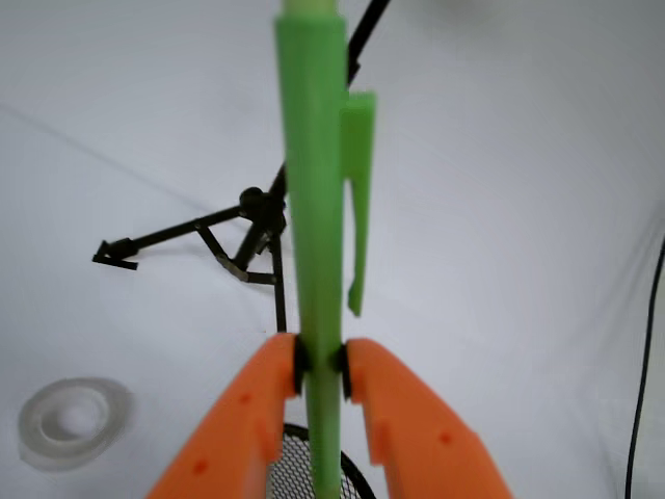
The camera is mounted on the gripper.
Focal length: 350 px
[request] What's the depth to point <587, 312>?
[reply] about 18.2 inches
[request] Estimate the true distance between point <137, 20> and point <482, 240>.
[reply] about 16.3 inches
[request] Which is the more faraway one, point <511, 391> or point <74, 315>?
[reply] point <511, 391>
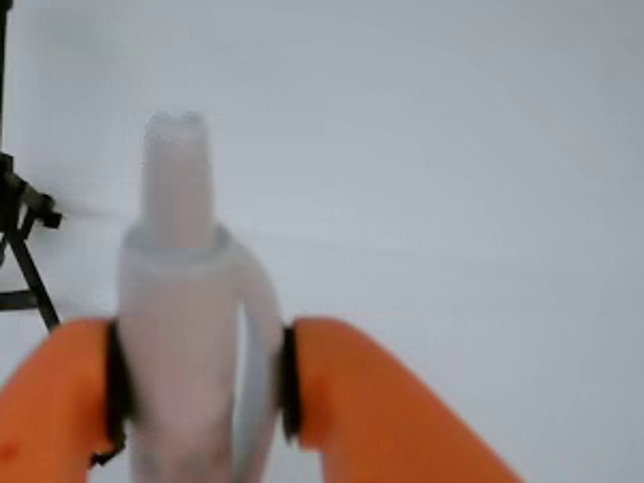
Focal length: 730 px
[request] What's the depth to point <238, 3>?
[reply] about 15.5 inches
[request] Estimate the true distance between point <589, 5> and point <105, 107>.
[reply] about 11.3 inches
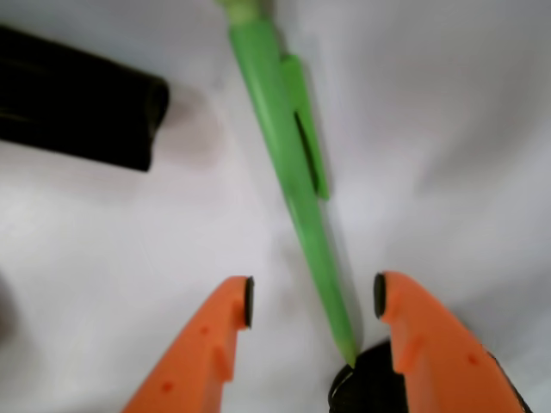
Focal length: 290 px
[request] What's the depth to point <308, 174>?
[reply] about 2.8 inches
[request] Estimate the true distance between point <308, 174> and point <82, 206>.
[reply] about 2.2 inches
